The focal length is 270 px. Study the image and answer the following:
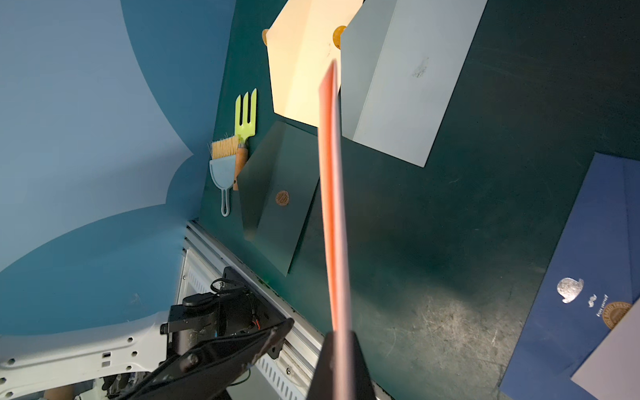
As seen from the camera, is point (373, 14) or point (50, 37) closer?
point (373, 14)

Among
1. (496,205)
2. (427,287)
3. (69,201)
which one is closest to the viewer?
(496,205)

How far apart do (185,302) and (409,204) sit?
0.35 metres

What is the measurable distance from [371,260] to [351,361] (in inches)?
11.00

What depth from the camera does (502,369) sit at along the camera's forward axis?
0.828ft

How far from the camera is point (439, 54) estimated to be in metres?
0.30

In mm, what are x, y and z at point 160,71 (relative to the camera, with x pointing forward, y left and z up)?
(576, 336, 253)

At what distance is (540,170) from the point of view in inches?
9.35

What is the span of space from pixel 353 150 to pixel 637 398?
1.110 feet

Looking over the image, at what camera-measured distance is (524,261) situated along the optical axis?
24.3 centimetres

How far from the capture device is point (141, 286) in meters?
0.70

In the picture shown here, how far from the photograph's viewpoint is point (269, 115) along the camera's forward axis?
1.669 ft

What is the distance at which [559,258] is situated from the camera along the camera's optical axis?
8.92 inches

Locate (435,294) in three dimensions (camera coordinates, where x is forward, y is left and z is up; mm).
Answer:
(296, -132, -99)

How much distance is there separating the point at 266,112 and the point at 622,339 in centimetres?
52.9

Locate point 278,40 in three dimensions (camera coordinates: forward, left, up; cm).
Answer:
(44.0, 6.7, 24.5)

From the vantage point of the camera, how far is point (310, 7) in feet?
1.41

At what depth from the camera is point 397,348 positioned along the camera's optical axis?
32.5 centimetres

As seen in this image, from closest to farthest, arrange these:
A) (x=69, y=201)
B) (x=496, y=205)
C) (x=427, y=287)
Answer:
(x=496, y=205)
(x=427, y=287)
(x=69, y=201)

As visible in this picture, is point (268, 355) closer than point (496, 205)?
No

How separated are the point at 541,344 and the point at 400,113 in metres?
0.26

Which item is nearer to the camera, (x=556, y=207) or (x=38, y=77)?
(x=556, y=207)

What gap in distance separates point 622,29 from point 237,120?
22.10 inches
